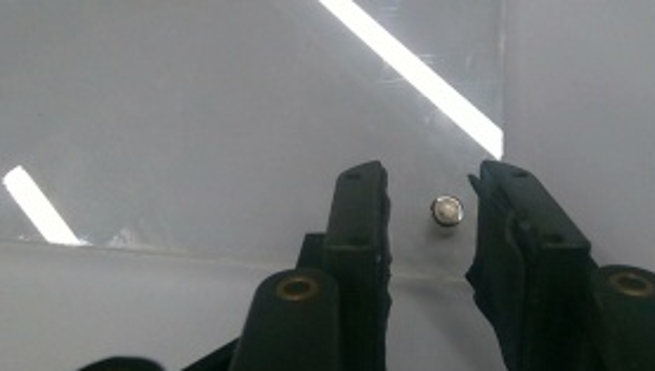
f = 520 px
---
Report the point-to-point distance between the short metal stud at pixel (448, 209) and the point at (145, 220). 8 centimetres
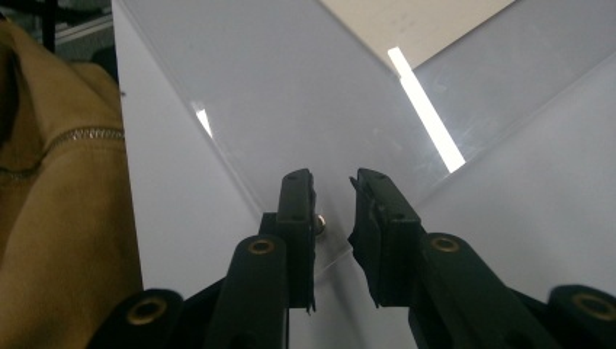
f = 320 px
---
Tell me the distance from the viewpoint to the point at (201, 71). 19 centimetres
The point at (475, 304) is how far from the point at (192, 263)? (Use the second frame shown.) 13 centimetres
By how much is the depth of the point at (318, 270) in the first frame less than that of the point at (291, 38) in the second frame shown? 11 centimetres
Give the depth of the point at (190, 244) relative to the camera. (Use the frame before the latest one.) 14 centimetres
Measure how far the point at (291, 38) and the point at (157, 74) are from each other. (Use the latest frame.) 8 centimetres
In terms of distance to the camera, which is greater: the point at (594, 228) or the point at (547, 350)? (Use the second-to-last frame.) the point at (594, 228)
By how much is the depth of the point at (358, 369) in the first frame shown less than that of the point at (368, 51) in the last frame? 10 centimetres
